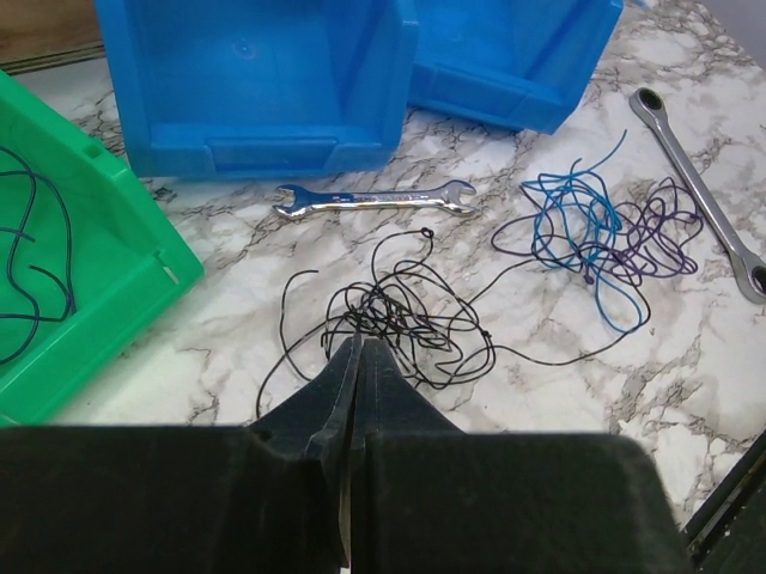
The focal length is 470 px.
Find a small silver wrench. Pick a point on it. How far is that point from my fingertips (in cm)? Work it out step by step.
Where the fingertips would meet: at (366, 351), depth ≈ 14.9 cm
Small silver wrench: at (374, 199), depth ≈ 32.7 cm
Forward = object depth − fingertip depth = 32.7 − 14.9 = 17.8 cm
Right of the fingertips ≈ -0.2 cm
Down from the fingertips ≈ -8.4 cm
Total distance = √(forward² + right² + down²) = √(17.8² + (-0.2)² + (-8.4)²) = 19.7 cm
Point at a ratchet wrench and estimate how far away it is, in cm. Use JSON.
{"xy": [700, 193], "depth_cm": 42.8}
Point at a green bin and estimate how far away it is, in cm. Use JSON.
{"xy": [109, 239], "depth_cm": 26.5}
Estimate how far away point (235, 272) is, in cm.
28.4
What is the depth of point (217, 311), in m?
0.272
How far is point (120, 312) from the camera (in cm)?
21.8
